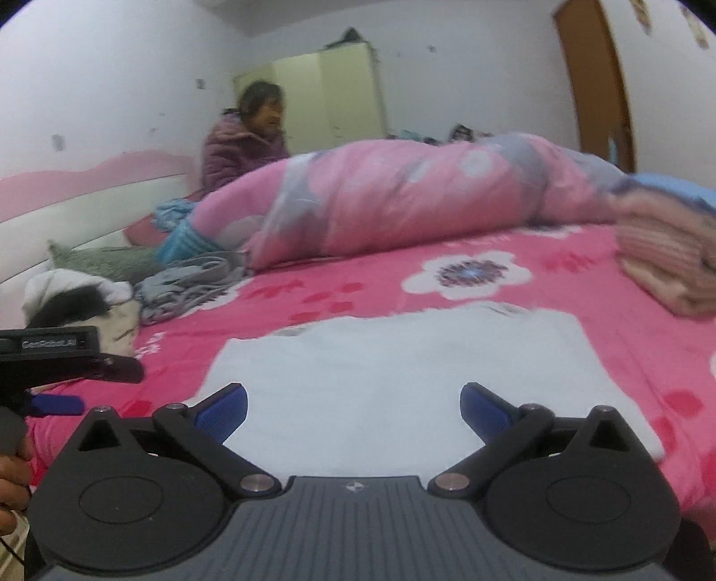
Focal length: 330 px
Work out whether the folded white fleece garment at 402,384 or the rolled pink quilt at 402,201 is the more distant one.

rolled pink quilt

If I'm looking through this camera, how far away is point 614,128? Answer in m. Roughly is fine. Digits only.

1.4

If I drew a straight line from the rolled pink quilt at 402,201 to point 248,48, how long would it be? Answer in m. Roughly is fine. Digits only.

2.7

For point 493,123 and point 128,101, whose distance to the camera is larger?

point 493,123

